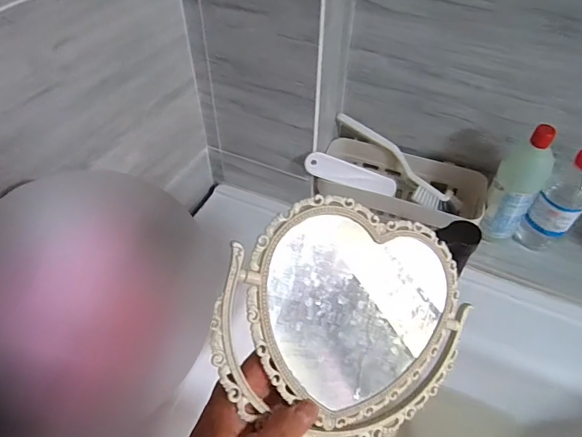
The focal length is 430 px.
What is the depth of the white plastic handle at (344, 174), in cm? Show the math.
Opposite edges: (304, 160), (396, 191)
Physical size parallel to the image plane ~ 15.2 cm
Size in pixels = sqrt((396 - 304)**2 + (191 - 160)**2) = 97 px
Depth = focal length * physical size / size in pixels = 430 * 15.2 / 97 = 67.4 cm
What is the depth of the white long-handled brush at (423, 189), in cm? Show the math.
Opposite edges: (336, 116), (457, 214)
Physical size parallel to the image plane ~ 25.4 cm
Size in pixels = sqrt((457 - 336)**2 + (214 - 116)**2) = 156 px
Depth = focal length * physical size / size in pixels = 430 * 25.4 / 156 = 70.0 cm
